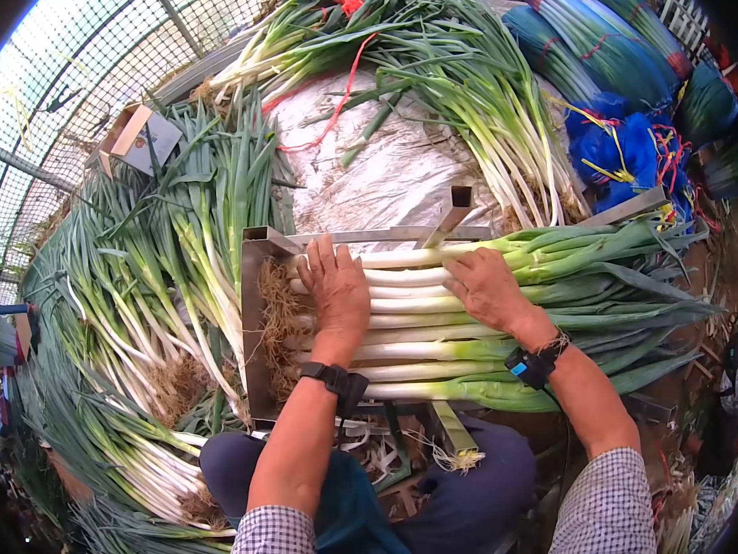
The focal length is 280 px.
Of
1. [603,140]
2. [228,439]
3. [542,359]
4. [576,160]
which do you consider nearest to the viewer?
[542,359]

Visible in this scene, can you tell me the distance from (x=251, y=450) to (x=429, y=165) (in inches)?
30.24

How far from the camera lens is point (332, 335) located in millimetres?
387

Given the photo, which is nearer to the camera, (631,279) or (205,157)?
(631,279)

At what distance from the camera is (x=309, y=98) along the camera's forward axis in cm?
81.2

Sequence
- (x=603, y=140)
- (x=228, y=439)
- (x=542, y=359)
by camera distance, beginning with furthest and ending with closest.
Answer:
1. (x=603, y=140)
2. (x=228, y=439)
3. (x=542, y=359)

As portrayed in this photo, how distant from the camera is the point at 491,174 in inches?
26.32

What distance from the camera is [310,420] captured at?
0.30 meters

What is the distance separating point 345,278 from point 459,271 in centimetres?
16.8

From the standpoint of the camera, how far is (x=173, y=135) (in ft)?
2.18

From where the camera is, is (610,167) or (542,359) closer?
(542,359)

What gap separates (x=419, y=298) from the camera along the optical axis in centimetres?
42.5

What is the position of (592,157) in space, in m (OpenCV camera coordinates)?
(0.712, -0.387, 0.636)

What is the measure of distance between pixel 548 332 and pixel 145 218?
1041mm

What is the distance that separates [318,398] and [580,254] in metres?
0.44

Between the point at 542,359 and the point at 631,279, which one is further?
the point at 631,279

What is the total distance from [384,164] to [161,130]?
711 mm

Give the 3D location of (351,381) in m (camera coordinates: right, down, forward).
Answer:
(-0.025, 0.150, 0.391)

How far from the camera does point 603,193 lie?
661 millimetres

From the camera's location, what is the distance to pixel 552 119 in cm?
73.5

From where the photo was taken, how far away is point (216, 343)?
0.67 metres

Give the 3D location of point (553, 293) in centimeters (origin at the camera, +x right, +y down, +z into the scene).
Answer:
(29.9, 2.4, 39.0)

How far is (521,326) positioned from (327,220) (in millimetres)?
556
